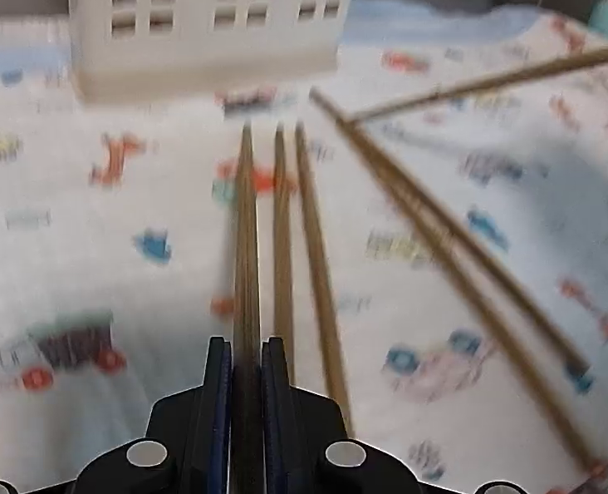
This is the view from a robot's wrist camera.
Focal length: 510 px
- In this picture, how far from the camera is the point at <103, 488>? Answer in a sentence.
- From the look of it, the point at <103, 488> is 0.068 m from the camera.
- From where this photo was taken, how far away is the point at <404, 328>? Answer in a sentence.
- From the lens, the point at <404, 328> is about 0.220 m away.
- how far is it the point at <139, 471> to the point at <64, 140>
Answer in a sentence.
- The vector from the point at <139, 471> to the point at <64, 140> has a length of 0.234 m.
